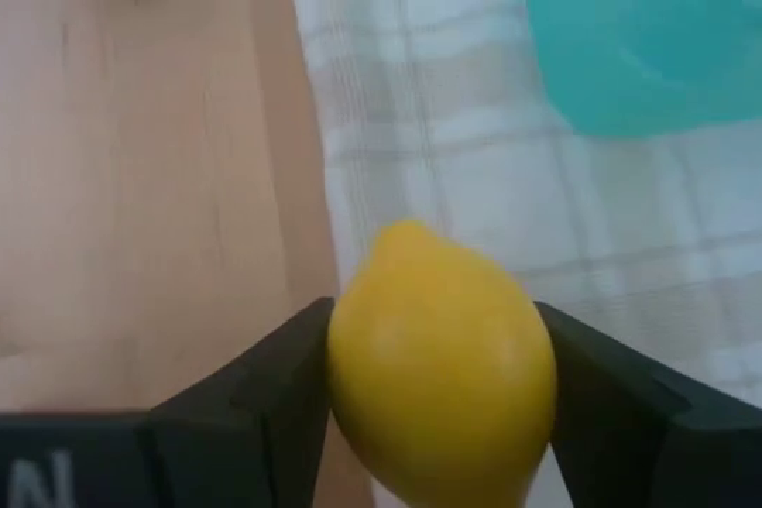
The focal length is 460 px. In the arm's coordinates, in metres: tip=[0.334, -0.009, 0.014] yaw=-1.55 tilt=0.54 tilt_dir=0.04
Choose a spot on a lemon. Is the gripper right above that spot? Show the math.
Lemon: pixel (443, 381)
Going straight down, the gripper lands at: (434, 327)
Offset right in the picture ≈ -0.001 m
Offset up in the picture ≈ -0.009 m
Picture right, in the arm's axes = (cos(yaw), sin(yaw)) = (cos(-1.55), sin(-1.55)) = (0.021, -1.000)
Picture up, in the arm's axes = (-sin(yaw), cos(yaw)) = (1.000, 0.021)
Move = offset right × picture right + offset up × picture up = -0.001 × (0.021, -1.000) + (-0.009) × (1.000, 0.021) = (-0.009, 0.001) m
Target = tip + move = (0.334, -0.009) + (-0.009, 0.001) = (0.325, -0.008) m
Distance to move = √((-0.009)² + 0.001²) = 0.009 m
Lined up (within 0.02 m)? 0.009 < 0.02, so yes
